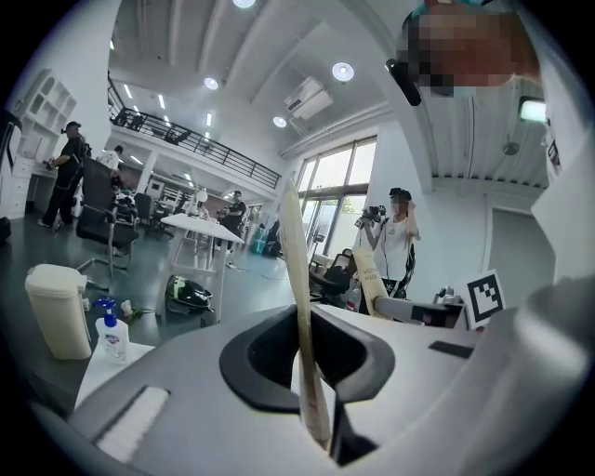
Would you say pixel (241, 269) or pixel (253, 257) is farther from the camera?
pixel (253, 257)
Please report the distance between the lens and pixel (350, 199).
roughly 3.5 m
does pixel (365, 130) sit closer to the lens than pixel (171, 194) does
yes
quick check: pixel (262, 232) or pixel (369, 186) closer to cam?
pixel (369, 186)
